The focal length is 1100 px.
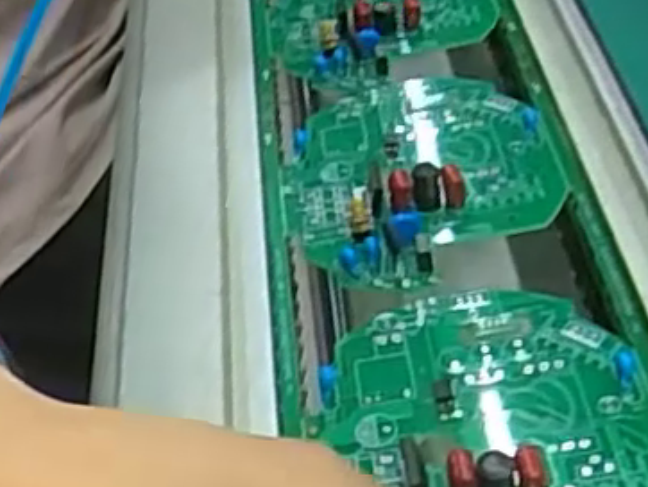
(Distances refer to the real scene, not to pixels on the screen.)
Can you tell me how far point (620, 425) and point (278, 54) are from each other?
20.3 cm

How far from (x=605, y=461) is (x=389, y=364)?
61 mm

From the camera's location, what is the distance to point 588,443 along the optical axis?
255 mm

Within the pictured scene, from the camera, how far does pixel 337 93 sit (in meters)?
0.378

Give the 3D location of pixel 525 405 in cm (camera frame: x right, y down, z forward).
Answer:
(4.9, 4.0, 26.8)

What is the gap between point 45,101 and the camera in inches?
24.99

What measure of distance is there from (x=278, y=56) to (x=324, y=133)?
0.053 m

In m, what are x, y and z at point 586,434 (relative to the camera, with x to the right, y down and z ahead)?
(0.062, 0.045, 0.258)

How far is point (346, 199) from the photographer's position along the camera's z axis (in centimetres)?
33.5

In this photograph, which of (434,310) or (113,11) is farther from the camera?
(113,11)

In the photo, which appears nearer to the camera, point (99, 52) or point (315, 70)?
point (315, 70)

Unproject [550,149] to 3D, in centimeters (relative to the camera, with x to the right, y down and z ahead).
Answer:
(6.8, -2.8, 33.3)

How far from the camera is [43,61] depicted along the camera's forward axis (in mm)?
636

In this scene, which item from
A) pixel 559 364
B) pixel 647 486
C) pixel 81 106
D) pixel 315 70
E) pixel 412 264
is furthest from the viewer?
pixel 81 106

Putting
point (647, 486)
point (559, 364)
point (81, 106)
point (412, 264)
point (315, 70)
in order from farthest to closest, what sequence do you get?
point (81, 106) > point (315, 70) > point (412, 264) > point (559, 364) > point (647, 486)

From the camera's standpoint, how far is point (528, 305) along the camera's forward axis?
0.287 m

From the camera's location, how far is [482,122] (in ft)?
1.146

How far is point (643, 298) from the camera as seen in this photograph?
0.912 ft

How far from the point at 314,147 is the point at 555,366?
12.2cm

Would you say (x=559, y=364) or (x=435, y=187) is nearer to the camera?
(x=559, y=364)

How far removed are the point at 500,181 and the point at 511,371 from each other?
0.242 ft

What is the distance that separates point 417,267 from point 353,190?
0.133 ft

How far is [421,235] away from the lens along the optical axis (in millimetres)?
307
